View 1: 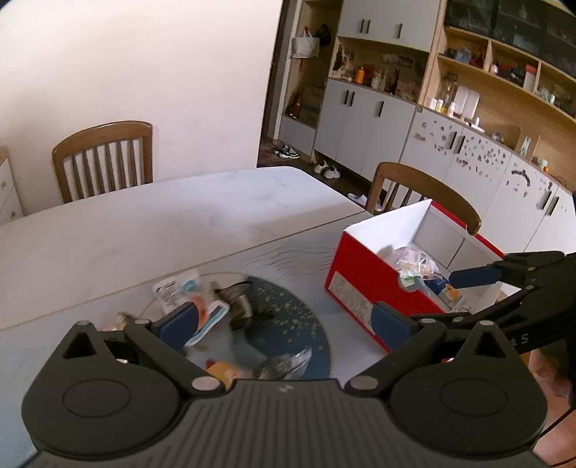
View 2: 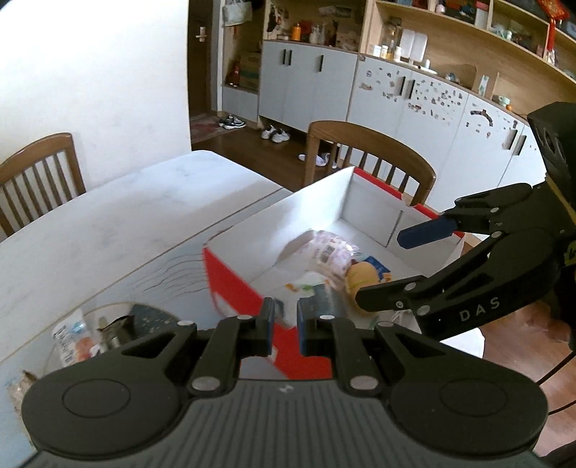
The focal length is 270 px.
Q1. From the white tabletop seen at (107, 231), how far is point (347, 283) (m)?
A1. 0.41m.

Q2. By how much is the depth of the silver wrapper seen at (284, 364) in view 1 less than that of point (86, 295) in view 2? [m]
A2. 0.06m.

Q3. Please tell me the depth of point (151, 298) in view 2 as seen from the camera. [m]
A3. 0.32m.

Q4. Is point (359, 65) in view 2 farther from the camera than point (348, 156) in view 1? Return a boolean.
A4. False

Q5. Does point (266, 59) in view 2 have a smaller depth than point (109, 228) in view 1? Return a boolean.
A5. False

